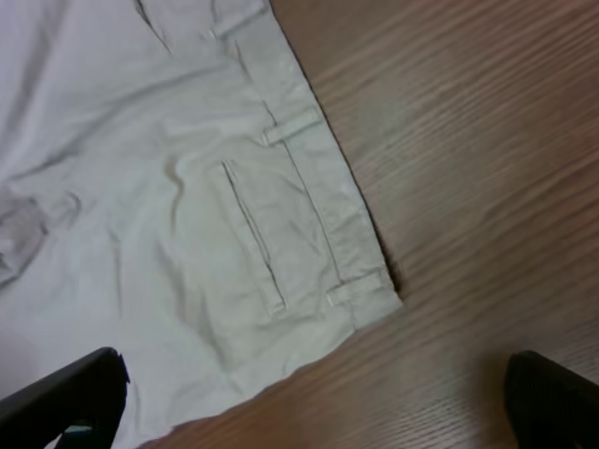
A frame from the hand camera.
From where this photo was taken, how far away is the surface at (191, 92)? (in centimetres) 37.4
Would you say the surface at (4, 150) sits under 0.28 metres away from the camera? no
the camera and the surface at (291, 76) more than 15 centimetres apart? yes
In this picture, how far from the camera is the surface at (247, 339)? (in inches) 14.5
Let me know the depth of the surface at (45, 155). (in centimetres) 43.5
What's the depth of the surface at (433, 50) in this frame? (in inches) 12.0
